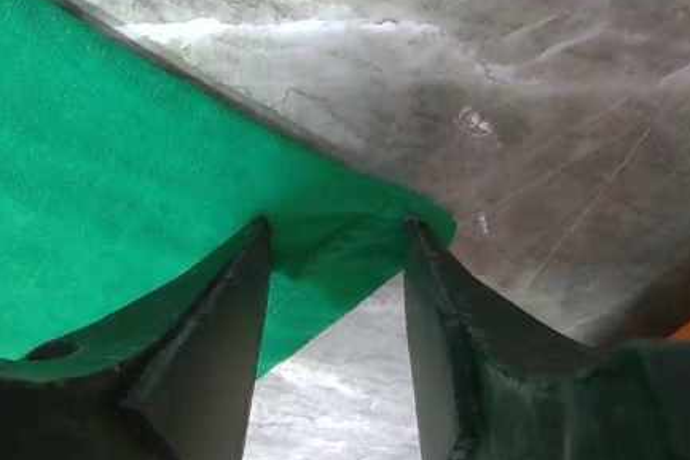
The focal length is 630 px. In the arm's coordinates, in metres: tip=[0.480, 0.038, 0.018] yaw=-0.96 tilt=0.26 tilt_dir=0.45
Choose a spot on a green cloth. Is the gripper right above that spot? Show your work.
Green cloth: pixel (31, 177)
Going straight down, the gripper lands at: (334, 229)
Error right in the image ≈ -0.068 m
Error up in the image ≈ 0.017 m
Image right, in the arm's axes = (cos(yaw), sin(yaw)) = (cos(-0.96), sin(-0.96)) = (0.574, -0.819)
Image up, in the arm's axes = (-sin(yaw), cos(yaw)) = (0.819, 0.574)
Move = error right * image right + error up * image up = -0.068 * (0.574, -0.819) + 0.017 * (0.819, 0.574) = (-0.025, 0.065) m
Goal = tip + move = (0.480, 0.038) + (-0.025, 0.065) = (0.455, 0.103) m
Length of the move = sqrt((-0.025)^2 + 0.065^2) = 0.070 m
Lined up (within 0.02 m)? 0.070 >= 0.02, so no
